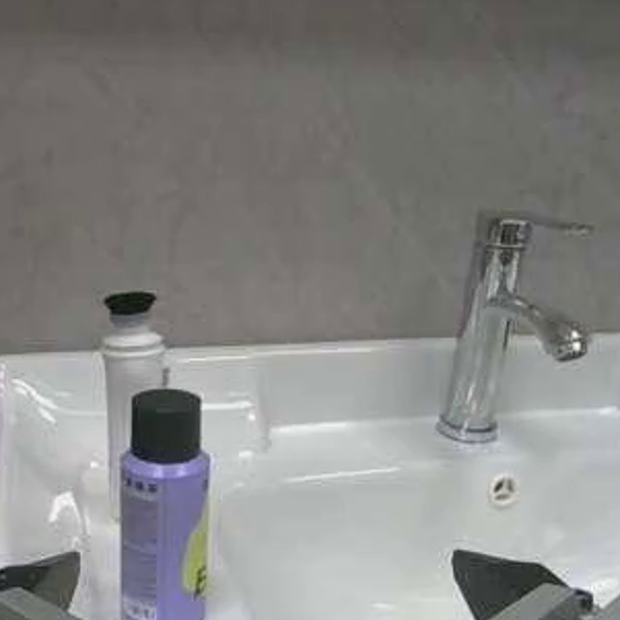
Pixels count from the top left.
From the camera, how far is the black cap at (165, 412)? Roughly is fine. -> 379 millimetres
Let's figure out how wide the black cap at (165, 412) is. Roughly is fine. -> 31 millimetres
